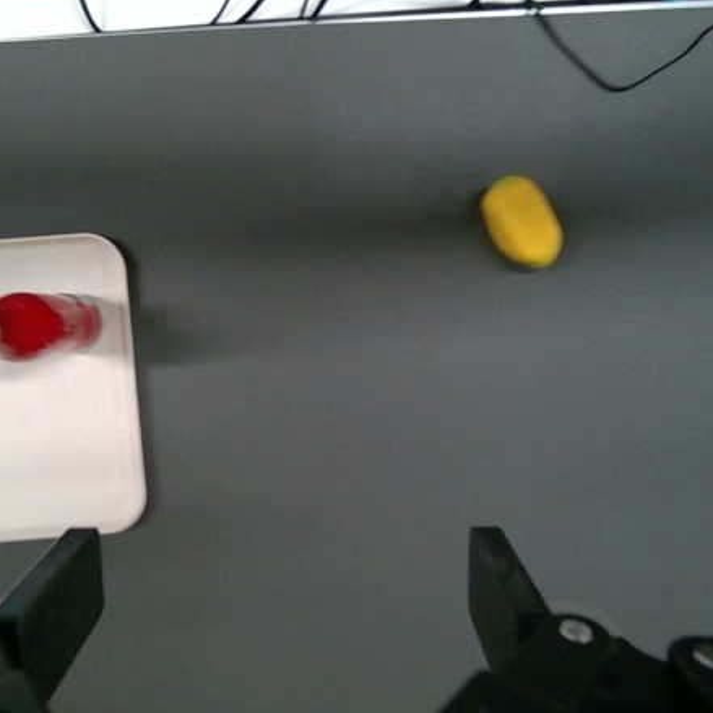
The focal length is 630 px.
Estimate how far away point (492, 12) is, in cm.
56.4
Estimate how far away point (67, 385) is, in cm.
55.9
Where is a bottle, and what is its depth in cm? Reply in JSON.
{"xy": [23, 327], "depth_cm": 42.5}
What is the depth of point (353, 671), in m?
0.577
